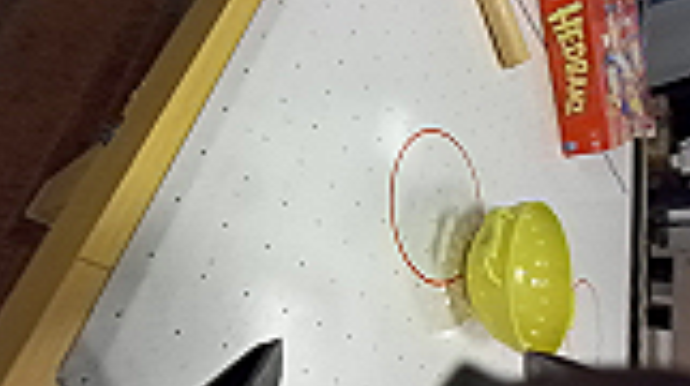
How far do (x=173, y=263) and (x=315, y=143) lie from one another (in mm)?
106

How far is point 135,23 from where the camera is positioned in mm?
895

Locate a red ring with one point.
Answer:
(435,208)

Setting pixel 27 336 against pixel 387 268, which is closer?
pixel 27 336

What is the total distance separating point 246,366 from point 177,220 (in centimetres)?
10.0

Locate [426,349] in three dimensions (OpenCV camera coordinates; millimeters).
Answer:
(61, 117, 293)

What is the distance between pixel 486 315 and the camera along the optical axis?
0.289m

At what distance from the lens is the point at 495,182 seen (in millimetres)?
387

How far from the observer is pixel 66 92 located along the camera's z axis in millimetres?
794

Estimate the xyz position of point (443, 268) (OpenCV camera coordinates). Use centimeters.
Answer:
(7.9, 6.0, 31.5)

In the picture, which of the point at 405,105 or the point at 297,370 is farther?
the point at 405,105

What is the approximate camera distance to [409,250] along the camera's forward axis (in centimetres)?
28.9

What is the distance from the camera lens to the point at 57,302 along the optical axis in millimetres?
132

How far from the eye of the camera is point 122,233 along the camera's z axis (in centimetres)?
14.8

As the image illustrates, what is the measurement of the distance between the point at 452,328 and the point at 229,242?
0.207m

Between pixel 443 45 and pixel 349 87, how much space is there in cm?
13.4

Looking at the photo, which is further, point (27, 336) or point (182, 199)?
point (182, 199)

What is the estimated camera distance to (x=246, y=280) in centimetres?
20.0
